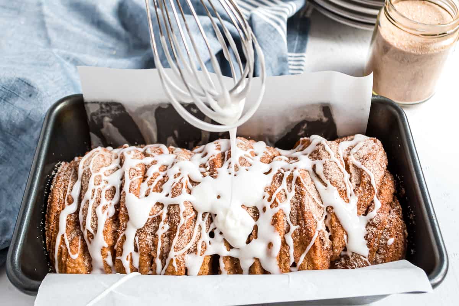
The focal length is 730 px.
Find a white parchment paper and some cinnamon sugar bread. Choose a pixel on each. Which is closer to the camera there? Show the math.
White parchment paper: pixel (264, 121), depth ≈ 50.4 cm
Cinnamon sugar bread: pixel (225, 209), depth ≈ 43.8 cm
Depths: 43.8 < 50.4
Closer: cinnamon sugar bread
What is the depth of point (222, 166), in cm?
46.5
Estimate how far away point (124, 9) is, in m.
0.59
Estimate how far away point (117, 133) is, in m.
0.51
